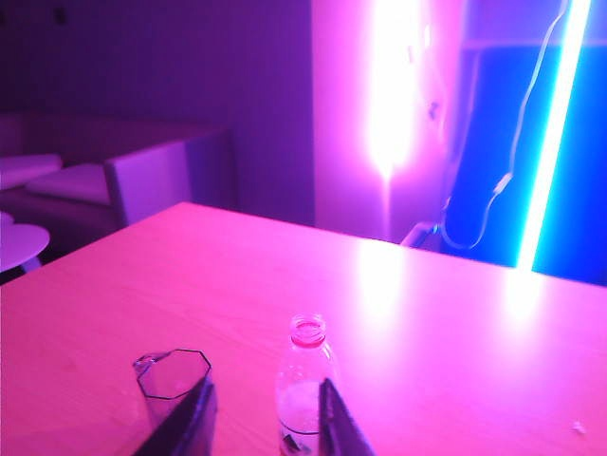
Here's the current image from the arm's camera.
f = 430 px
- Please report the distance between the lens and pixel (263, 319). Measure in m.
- 0.75 metres
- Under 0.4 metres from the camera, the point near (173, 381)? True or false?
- false
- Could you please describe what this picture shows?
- A clear bottle and a clear cup stand near dark gripper fingers on a table lit by pink and blue tube lights, with a sofa in the background.
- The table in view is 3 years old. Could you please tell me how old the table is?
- The table is 3 years old.
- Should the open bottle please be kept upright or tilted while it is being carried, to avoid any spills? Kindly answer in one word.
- Upright
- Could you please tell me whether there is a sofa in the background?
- Yes, there is a sofa in the background.
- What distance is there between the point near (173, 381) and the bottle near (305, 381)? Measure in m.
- 0.22 metres
